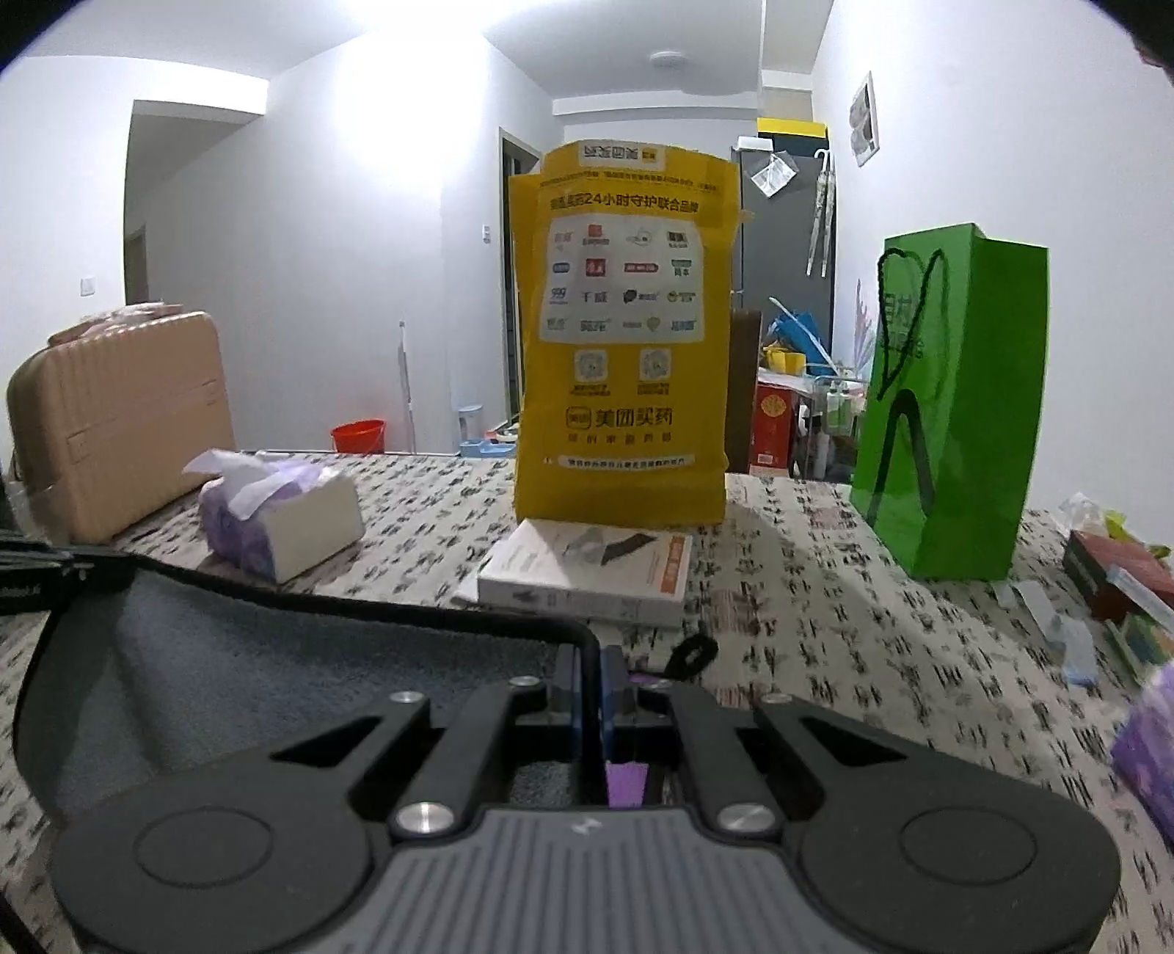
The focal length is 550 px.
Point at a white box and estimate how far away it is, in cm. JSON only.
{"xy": [621, 574], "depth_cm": 34.8}
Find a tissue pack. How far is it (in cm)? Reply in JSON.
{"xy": [275, 518], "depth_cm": 36.5}
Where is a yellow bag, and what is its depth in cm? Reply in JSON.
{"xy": [621, 230], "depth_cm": 33.4}
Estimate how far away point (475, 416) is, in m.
2.999
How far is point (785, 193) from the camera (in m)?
2.366
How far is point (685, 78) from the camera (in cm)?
300.5
